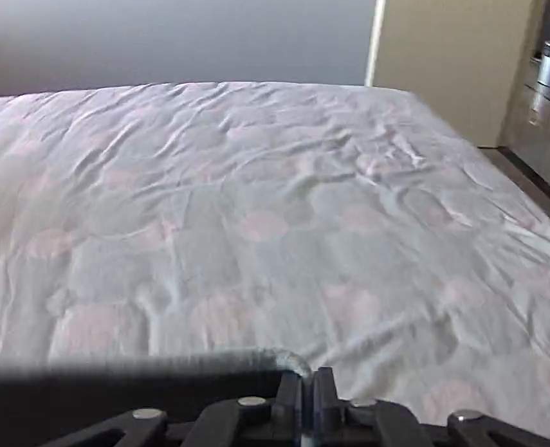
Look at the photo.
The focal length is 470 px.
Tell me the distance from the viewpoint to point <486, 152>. 89.4 inches.
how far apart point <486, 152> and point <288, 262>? 79.0 inches.
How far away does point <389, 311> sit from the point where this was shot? 21.6 inches.
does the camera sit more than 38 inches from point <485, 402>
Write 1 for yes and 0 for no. 0
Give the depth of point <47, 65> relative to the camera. 70.5 inches.
